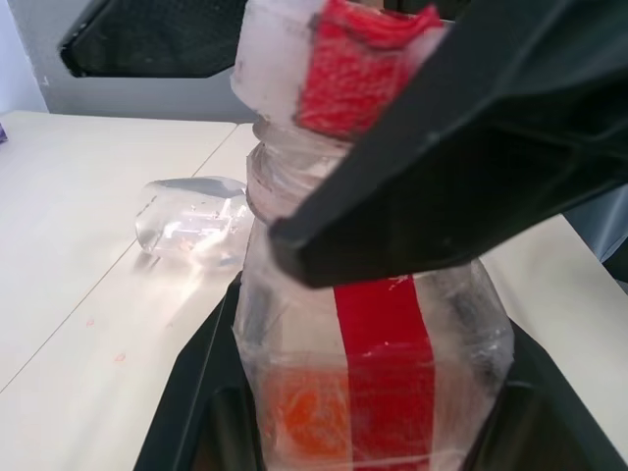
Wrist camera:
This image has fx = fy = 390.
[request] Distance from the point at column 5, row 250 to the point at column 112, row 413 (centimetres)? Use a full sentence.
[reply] The real-world distance between the point at column 112, row 413 and the point at column 5, row 250 is approximately 21.8 centimetres.
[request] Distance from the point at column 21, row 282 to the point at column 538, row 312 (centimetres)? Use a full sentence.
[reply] The real-world distance between the point at column 538, row 312 and the point at column 21, row 282 is approximately 39.0 centimetres.
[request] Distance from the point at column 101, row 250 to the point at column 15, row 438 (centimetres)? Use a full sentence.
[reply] The real-world distance between the point at column 15, row 438 and the point at column 101, row 250 is approximately 16.4 centimetres.
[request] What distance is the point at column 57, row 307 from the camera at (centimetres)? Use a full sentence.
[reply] The distance from the camera to the point at column 57, row 307 is 27.8 centimetres.
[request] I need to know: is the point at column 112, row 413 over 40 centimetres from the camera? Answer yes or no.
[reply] no
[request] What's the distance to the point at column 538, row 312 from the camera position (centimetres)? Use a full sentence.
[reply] Seen from the camera, the point at column 538, row 312 lies at a depth of 27.4 centimetres.
